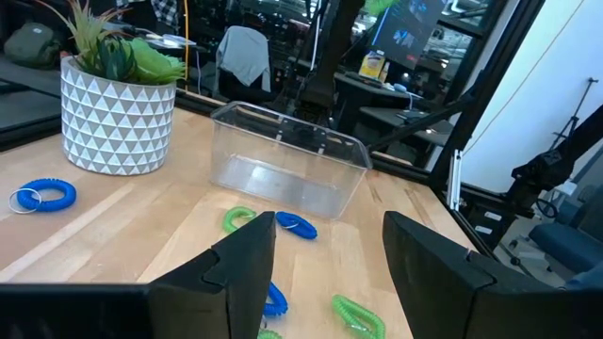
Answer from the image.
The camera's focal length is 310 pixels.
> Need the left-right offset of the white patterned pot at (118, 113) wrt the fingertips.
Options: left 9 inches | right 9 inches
left 9 inches
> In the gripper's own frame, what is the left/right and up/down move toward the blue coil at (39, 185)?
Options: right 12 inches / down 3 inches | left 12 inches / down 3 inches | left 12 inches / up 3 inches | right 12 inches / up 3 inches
left 12 inches / down 3 inches
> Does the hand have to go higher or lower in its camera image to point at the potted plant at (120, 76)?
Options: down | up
up
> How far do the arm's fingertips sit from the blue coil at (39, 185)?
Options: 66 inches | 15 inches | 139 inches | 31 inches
15 inches
